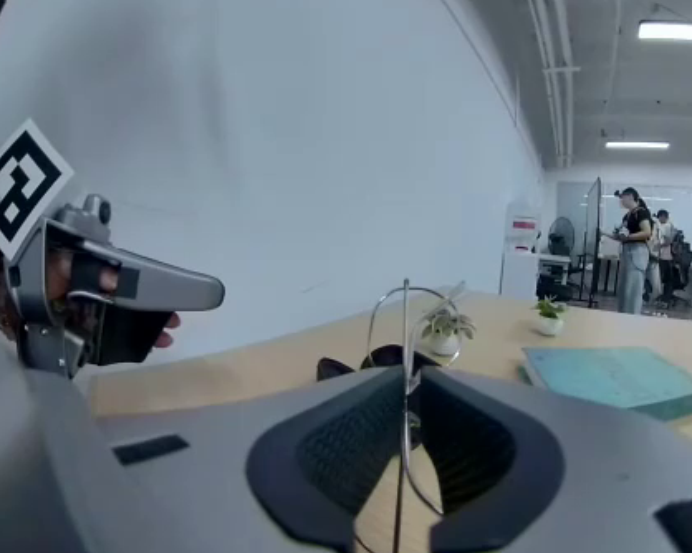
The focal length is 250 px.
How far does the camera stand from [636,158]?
7.242ft

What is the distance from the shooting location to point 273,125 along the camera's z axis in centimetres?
47.4

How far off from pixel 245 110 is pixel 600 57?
420.9 cm

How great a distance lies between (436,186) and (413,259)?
0.34 meters

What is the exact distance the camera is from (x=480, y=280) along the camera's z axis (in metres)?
1.49

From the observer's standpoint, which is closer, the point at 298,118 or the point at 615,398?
the point at 615,398

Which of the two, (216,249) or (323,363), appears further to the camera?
(216,249)

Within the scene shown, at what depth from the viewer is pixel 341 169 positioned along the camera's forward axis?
614 mm

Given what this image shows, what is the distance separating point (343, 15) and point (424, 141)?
0.53 metres

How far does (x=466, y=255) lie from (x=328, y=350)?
1.08 meters

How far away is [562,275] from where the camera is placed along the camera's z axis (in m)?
2.51

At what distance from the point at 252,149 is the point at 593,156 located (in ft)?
18.03

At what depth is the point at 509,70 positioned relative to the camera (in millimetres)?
1659

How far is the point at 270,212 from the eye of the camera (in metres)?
0.52

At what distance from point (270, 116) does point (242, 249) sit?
0.28 metres

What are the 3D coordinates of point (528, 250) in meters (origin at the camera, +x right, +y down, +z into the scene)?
(1.593, -0.191, 1.796)

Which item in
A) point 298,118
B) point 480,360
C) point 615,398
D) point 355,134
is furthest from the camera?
point 355,134

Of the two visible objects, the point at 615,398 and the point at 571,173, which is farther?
the point at 571,173

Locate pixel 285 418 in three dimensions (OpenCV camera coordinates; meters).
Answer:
(-0.018, 0.039, 0.067)

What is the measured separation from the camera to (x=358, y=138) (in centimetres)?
62.7

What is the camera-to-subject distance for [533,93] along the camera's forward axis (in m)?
2.27

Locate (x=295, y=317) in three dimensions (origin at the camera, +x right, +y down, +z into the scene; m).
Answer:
(-0.118, 0.094, 0.596)

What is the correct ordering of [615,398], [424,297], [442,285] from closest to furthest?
1. [615,398]
2. [424,297]
3. [442,285]
